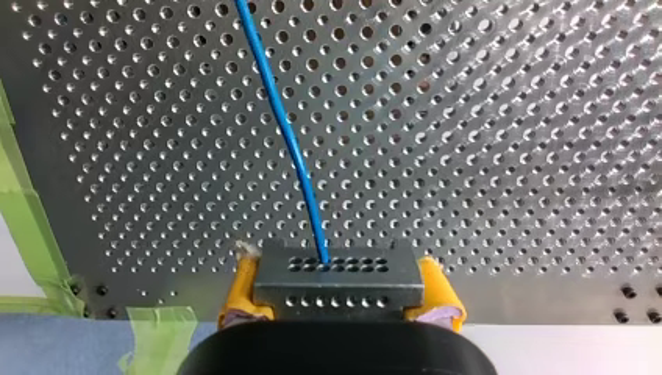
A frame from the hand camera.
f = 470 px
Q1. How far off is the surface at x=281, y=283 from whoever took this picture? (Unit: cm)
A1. 11.2

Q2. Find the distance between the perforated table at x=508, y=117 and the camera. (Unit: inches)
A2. 13.8

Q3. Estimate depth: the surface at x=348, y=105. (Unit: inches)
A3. 14.0

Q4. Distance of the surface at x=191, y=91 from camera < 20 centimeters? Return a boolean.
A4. False

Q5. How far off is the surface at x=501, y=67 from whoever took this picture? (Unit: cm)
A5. 33.4

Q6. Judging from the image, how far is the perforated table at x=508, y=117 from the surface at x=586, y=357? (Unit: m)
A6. 0.278

